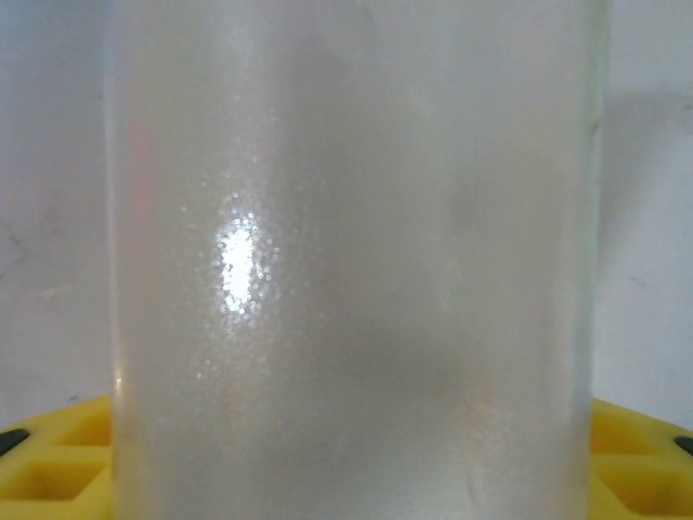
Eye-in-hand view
> distance from camera to the spot at (97, 135) (inches)?
4.3 in
> Tell me the distance from the viewpoint to the spot at (678, 235). Measure in inches.
4.0 in
> Give me the range from the camera to the spot at (25, 213). Measure in inches.
4.4 in
> What's the camera depth reading for the spot at (53, 280) (inches)?
4.4 in
> How far is it from the spot at (53, 280) over to the spot at (68, 114) (inches)?
1.7 in
> Tell me how far it is between the spot at (118, 183) and the spot at (97, 135). Measure in inches.
0.7 in
> From the camera, how far is the spot at (29, 190) (inches)?
4.4 in
